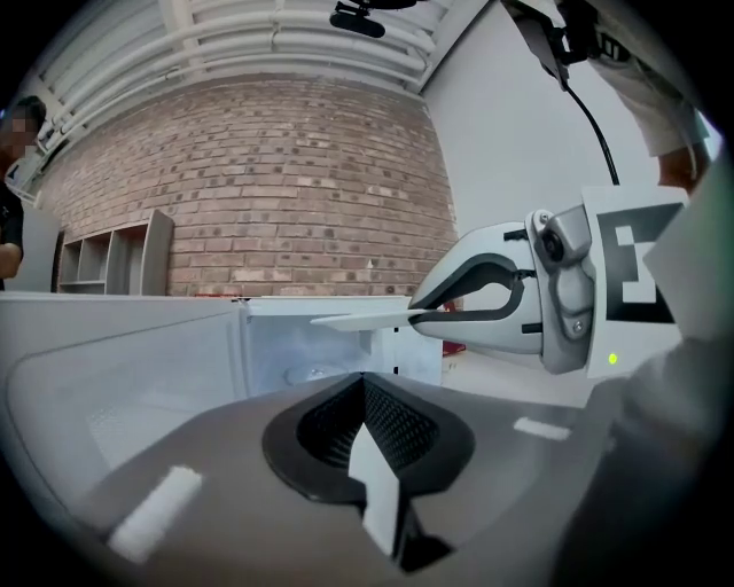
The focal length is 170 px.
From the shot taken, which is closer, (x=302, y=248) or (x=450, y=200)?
(x=302, y=248)

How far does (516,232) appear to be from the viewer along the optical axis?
0.094m

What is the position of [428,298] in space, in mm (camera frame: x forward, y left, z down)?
(134, -50, 6)

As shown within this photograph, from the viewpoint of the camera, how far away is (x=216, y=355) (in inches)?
7.08

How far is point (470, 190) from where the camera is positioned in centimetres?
74.2

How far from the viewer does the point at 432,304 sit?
0.444ft

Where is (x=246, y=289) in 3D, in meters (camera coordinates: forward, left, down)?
(0.556, 0.434, -0.008)

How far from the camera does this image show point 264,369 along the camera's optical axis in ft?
1.374

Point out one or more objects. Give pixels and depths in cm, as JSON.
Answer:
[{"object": "plate", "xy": [361, 322], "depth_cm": 13.9}]

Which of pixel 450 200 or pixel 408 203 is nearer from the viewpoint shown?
pixel 408 203

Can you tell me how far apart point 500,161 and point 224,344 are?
111.2cm

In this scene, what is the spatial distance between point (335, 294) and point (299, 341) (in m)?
0.218

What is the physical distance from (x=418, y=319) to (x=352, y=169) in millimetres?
819

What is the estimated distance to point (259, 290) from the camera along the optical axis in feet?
1.875

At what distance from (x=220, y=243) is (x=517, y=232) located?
0.796m

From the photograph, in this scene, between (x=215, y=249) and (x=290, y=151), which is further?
(x=290, y=151)

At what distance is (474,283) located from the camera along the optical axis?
136 mm

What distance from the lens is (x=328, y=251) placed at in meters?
0.656
